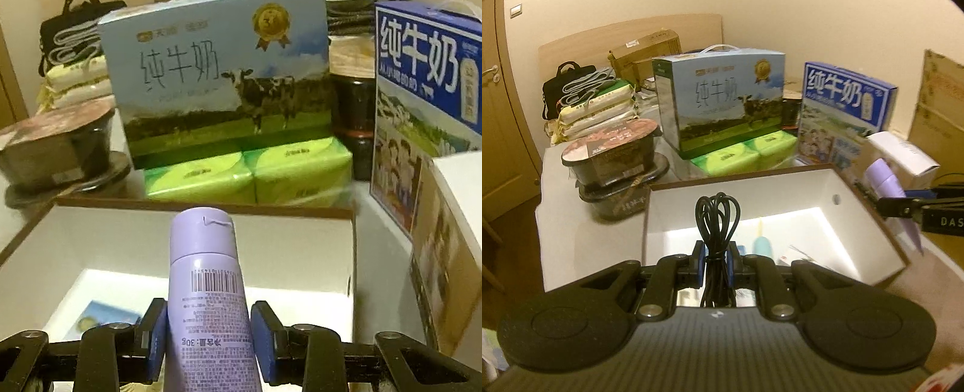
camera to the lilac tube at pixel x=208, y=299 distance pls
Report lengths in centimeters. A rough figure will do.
13 cm
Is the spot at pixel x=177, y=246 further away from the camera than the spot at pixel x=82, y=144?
no
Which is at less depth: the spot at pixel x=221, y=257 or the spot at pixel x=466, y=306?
the spot at pixel x=221, y=257
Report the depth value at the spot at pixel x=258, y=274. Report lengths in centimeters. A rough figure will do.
42 cm
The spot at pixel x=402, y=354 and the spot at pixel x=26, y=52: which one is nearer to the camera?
the spot at pixel x=402, y=354
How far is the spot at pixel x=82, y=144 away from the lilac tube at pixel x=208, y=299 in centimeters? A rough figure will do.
44 cm
